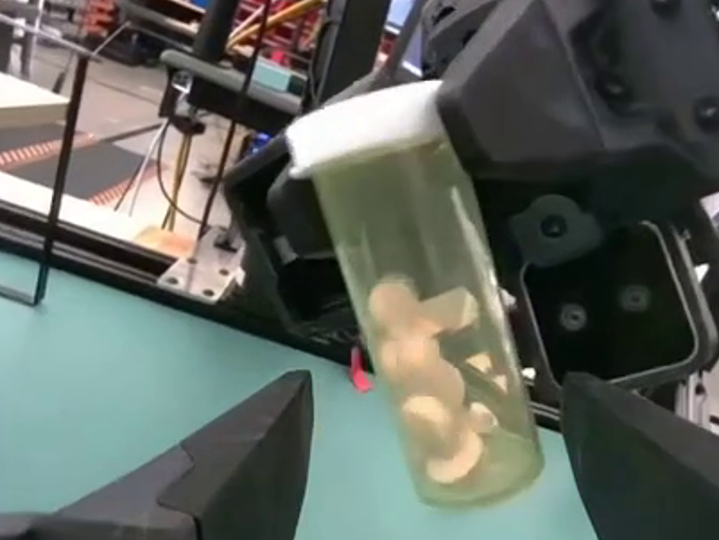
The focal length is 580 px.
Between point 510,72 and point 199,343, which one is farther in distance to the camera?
point 199,343

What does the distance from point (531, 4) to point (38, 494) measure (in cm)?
29.5

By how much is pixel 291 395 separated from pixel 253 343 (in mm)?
385

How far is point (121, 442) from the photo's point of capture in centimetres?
32.2

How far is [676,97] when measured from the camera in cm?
11.2

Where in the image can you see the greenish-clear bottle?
(427, 332)

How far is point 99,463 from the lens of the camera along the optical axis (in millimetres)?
304

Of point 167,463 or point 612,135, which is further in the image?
point 612,135

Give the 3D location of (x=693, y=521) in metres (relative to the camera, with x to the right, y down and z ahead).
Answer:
(0.039, 0.030, 0.065)

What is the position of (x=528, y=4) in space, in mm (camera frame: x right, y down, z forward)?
(29, -45, 99)

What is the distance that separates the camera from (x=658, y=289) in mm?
142

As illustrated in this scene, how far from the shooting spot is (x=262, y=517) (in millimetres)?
77

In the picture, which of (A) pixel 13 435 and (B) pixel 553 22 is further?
(A) pixel 13 435

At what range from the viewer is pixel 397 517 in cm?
33.8

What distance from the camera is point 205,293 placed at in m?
0.49

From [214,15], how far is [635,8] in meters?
0.95

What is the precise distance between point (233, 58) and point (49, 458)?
33.32 inches

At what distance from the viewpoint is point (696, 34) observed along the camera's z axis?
0.360ft
